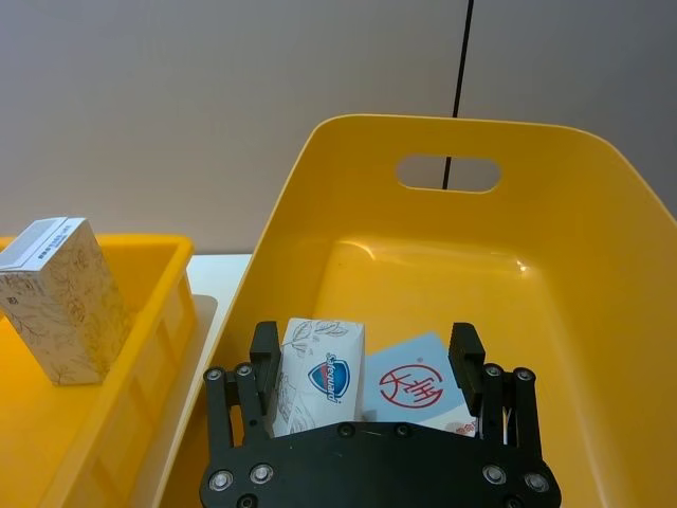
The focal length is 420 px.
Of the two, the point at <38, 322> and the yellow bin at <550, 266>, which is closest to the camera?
The point at <38, 322>.

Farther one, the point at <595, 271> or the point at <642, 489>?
The point at <595, 271> is further.

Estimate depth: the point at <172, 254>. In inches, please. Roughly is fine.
Roughly 12 inches from the viewpoint.

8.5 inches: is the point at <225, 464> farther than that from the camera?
no

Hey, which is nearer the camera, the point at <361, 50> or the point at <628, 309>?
The point at <628, 309> is closest.

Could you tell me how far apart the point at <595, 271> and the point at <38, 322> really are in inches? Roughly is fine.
They're about 14 inches apart.

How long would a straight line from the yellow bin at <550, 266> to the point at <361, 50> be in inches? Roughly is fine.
Close to 9 inches.

